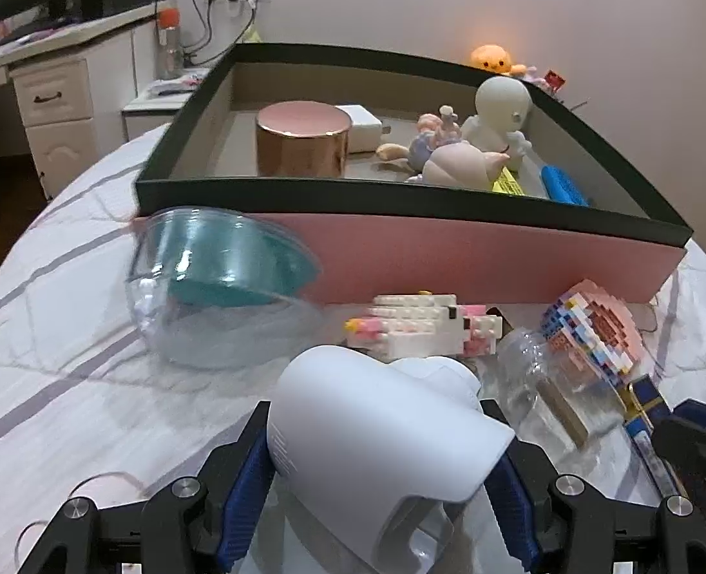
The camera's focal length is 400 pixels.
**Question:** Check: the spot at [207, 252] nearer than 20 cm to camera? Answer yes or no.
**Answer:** Yes.

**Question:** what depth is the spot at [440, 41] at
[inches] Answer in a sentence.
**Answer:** From the viewpoint of this photo, the spot at [440, 41] is 45.4 in away.

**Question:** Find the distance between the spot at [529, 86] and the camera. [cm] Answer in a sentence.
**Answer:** The spot at [529, 86] lies at roughly 32.2 cm from the camera.

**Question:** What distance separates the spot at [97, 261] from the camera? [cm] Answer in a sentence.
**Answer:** The distance from the camera to the spot at [97, 261] is 16.6 cm.

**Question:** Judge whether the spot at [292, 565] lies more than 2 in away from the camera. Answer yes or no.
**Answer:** Yes.

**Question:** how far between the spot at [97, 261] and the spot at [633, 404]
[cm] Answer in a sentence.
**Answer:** Measured in 3D, the distance from the spot at [97, 261] to the spot at [633, 404] is 25.8 cm.

